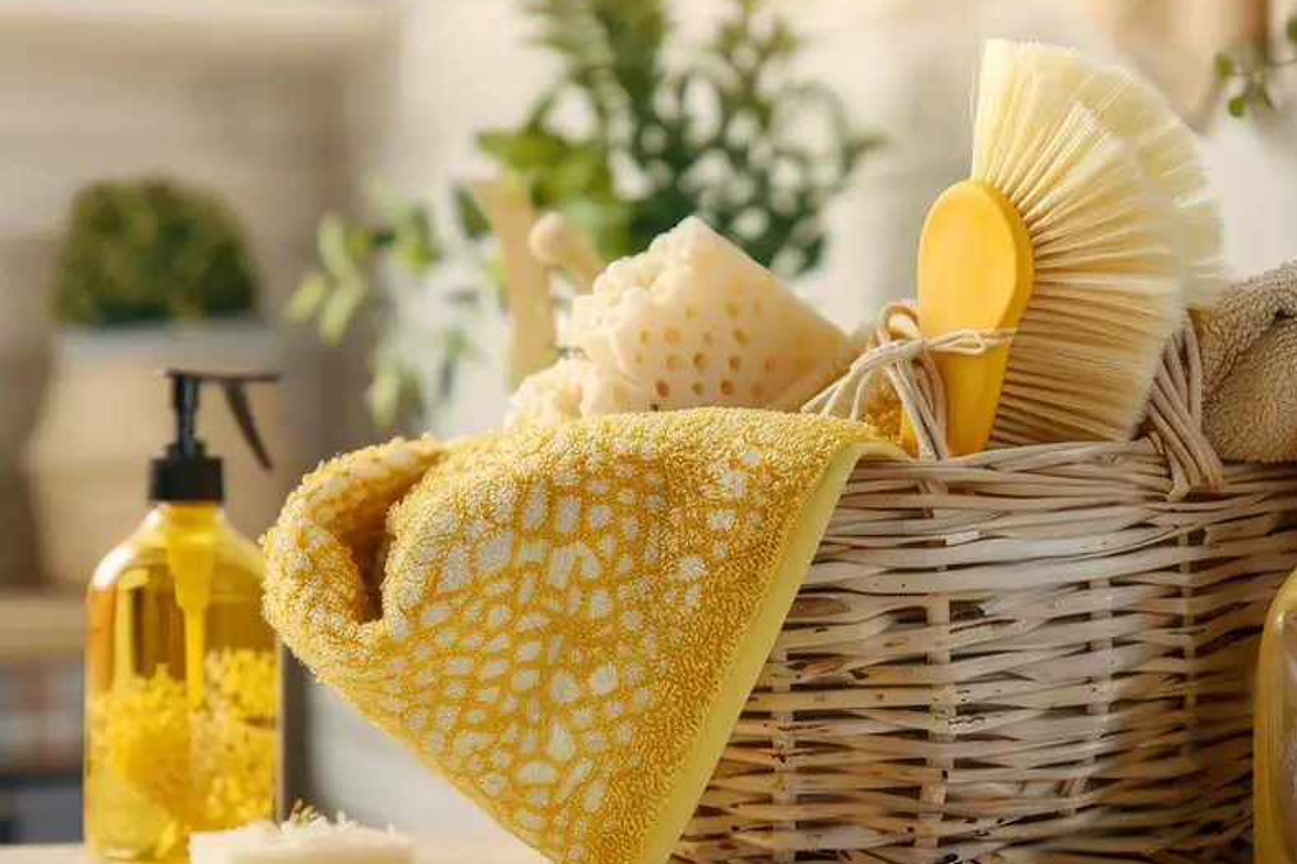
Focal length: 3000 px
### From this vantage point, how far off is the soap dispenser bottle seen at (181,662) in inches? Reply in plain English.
Seen from the camera, the soap dispenser bottle seen at (181,662) lies at a depth of 48.7 in.

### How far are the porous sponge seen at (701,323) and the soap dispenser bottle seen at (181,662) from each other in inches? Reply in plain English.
The estimated distance from the soap dispenser bottle seen at (181,662) to the porous sponge seen at (701,323) is 10.6 in.

